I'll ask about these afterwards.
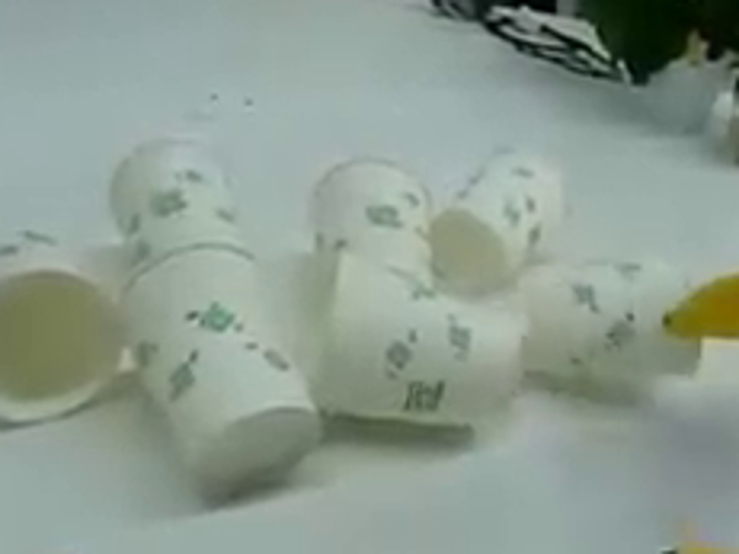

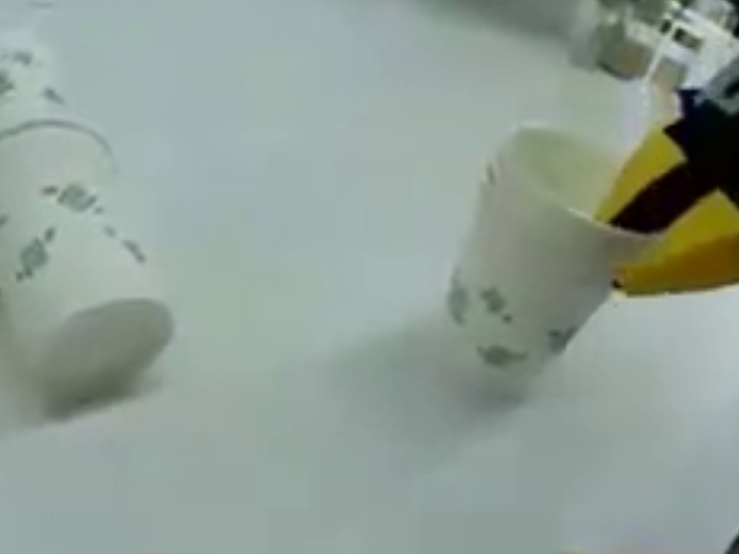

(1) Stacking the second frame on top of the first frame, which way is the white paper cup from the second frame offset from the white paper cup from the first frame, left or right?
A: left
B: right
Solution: B
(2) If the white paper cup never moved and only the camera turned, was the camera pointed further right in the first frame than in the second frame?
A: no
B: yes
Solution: B
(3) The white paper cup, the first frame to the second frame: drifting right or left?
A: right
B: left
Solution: A
